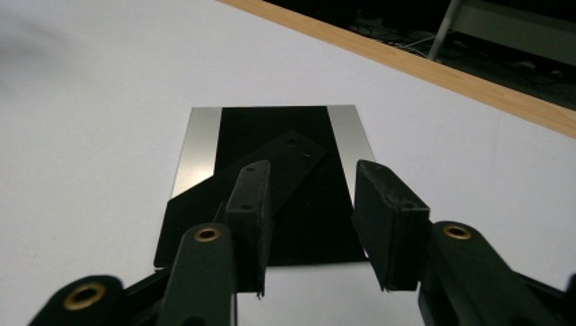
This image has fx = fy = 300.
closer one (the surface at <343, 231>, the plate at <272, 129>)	the surface at <343, 231>
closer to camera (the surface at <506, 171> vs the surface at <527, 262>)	the surface at <527, 262>
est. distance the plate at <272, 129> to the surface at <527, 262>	0.21 metres
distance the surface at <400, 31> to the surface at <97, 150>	2.23 metres
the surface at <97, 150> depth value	0.25 metres
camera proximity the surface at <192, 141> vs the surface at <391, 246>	the surface at <391, 246>
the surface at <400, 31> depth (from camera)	2.05 metres
